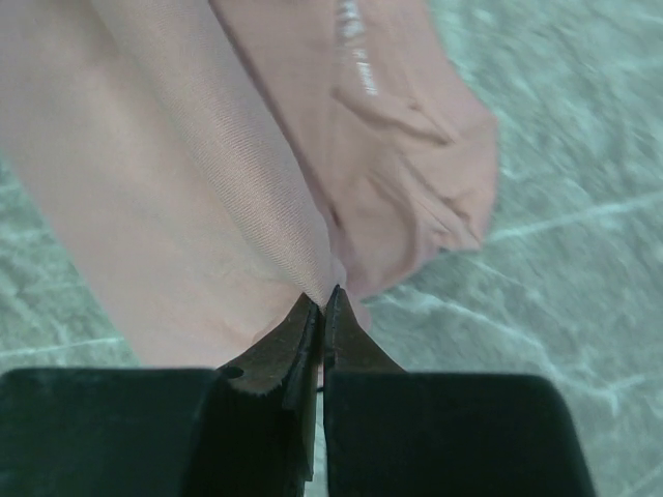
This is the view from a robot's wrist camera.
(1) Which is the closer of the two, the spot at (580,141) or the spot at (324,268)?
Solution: spot at (324,268)
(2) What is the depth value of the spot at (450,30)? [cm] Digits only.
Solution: 21.9
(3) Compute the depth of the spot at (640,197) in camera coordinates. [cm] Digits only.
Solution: 23.7
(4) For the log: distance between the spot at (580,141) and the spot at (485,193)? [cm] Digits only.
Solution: 6.1
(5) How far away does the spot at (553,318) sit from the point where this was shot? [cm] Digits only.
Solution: 25.3
